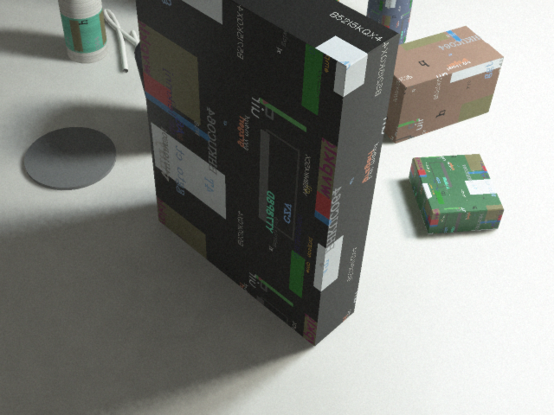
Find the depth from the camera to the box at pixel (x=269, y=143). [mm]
I'd estimate 586 millimeters.
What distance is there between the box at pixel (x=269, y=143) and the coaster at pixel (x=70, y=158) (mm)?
It's about 333 millimeters.
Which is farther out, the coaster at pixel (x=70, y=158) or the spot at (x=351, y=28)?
The coaster at pixel (x=70, y=158) is the more distant one.
